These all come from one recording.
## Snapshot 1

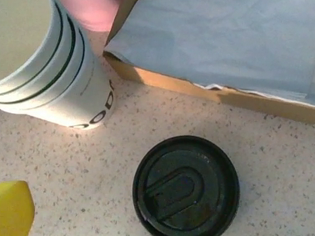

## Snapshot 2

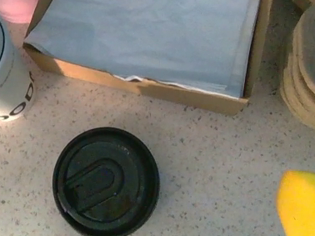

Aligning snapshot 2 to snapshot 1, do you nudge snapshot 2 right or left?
Right.
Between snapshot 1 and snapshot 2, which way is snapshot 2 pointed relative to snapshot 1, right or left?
Right.
